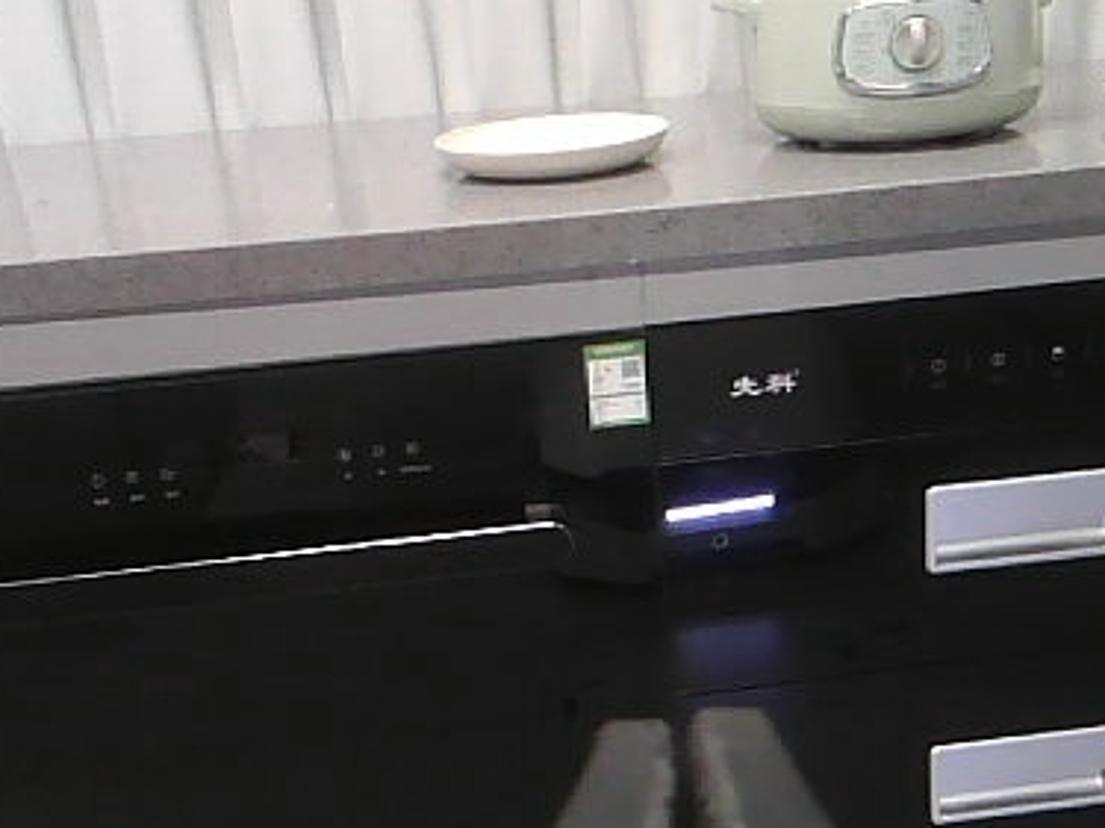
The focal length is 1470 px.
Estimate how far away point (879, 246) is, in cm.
107.5
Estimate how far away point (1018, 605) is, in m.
1.201
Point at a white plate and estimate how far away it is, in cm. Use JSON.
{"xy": [517, 157], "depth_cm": 114.2}
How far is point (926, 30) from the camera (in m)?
1.119
